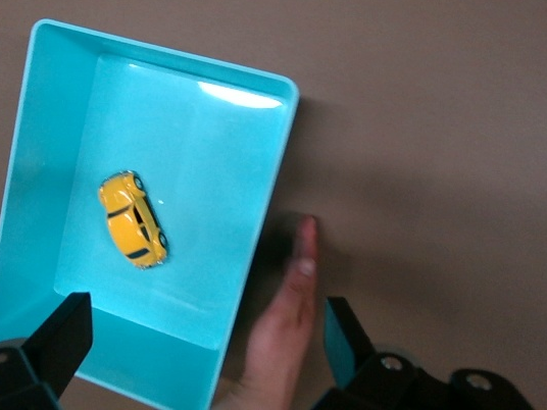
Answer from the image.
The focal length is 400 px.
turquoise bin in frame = 1.
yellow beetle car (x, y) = [133, 219]
